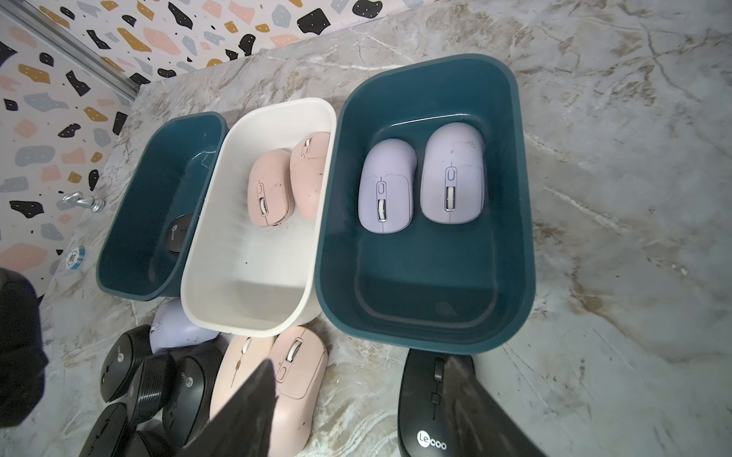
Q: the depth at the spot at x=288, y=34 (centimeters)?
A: 47.4
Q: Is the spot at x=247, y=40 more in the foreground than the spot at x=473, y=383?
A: no
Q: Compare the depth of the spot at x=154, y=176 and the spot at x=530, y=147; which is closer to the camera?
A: spot at x=530, y=147
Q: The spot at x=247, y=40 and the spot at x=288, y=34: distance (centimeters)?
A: 9.0
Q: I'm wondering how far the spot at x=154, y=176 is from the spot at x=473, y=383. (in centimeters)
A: 48.8
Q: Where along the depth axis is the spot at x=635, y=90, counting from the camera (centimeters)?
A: 23.9
